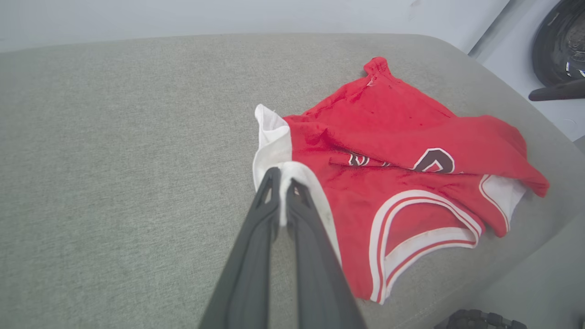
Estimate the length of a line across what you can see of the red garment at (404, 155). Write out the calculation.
Physical size ≈ 25.4 cm
Opposite edges: (361, 78), (455, 246)
Size in the image = √((455 − 361)² + (246 − 78)²) = 193 px
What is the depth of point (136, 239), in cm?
18.1
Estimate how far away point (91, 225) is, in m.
0.180
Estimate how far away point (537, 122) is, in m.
0.414
